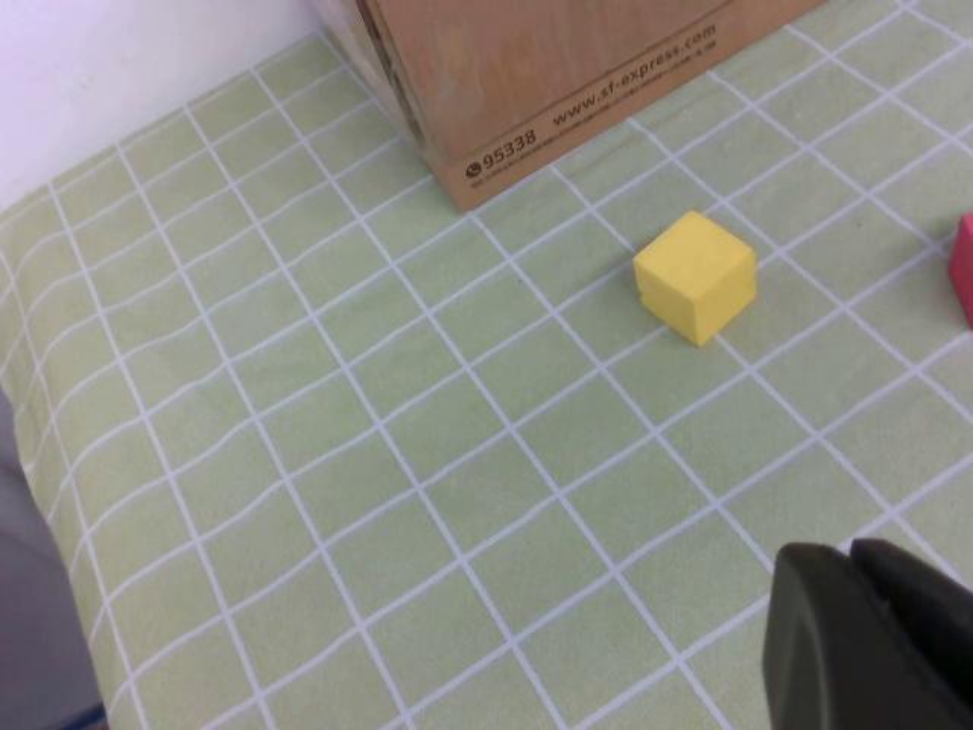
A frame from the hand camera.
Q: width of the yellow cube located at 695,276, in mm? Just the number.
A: 49
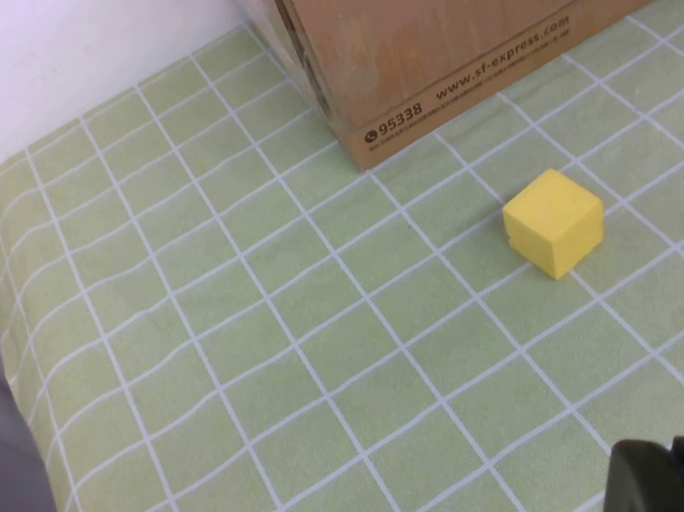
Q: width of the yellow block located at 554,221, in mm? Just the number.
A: 48
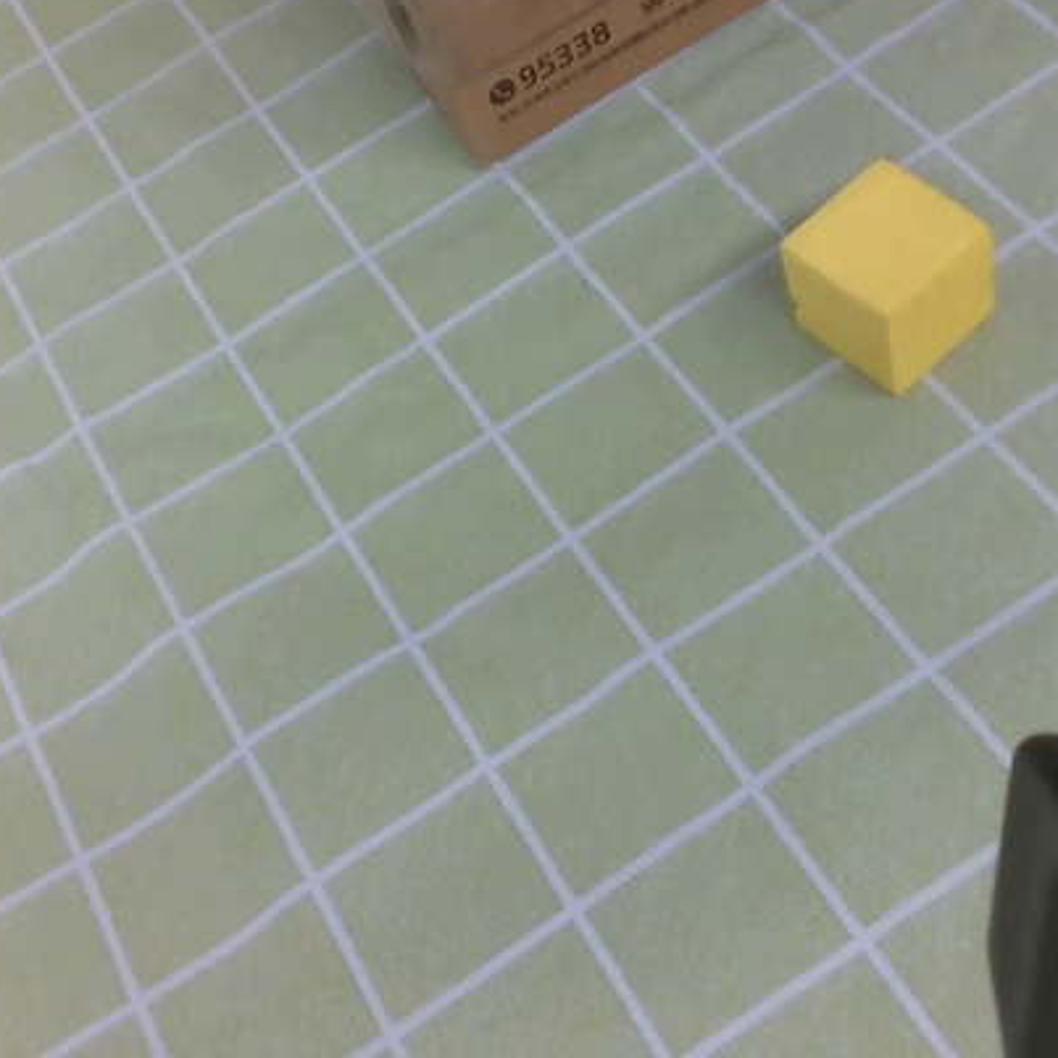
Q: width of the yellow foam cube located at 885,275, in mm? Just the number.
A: 48
